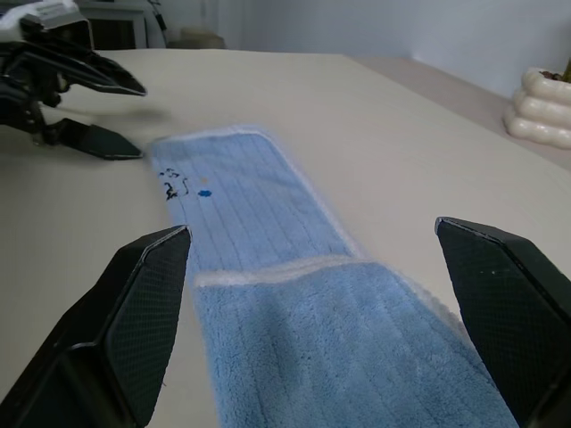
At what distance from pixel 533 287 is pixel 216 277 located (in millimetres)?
164

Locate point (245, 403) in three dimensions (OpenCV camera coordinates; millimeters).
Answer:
(-15, 79, 145)

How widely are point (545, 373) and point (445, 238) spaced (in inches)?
1.66

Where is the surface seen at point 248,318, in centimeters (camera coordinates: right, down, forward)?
(-1.7, 5.3, 17.7)

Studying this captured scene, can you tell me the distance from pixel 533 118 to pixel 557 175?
0.12 metres

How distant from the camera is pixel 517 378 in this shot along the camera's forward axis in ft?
0.22

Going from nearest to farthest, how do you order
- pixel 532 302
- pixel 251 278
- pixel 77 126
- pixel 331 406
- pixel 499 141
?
1. pixel 532 302
2. pixel 331 406
3. pixel 251 278
4. pixel 77 126
5. pixel 499 141

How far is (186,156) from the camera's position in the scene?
307 millimetres

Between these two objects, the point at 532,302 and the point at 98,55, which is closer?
the point at 532,302

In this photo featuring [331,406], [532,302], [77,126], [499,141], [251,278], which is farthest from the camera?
[499,141]

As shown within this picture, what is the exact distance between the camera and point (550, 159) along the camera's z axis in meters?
0.45

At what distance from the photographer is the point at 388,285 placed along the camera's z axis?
207mm

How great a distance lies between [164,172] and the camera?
0.29 metres

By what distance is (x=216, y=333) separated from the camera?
172mm

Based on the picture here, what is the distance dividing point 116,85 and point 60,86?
49 mm

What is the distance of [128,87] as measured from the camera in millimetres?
257

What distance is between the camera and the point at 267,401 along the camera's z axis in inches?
5.74

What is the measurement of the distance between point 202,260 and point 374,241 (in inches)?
4.74

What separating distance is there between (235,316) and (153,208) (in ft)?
0.39

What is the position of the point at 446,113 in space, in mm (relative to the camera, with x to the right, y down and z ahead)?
(245, -149, 529)

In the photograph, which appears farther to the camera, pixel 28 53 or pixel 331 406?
pixel 28 53

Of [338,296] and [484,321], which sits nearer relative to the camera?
[484,321]

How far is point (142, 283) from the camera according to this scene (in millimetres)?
69
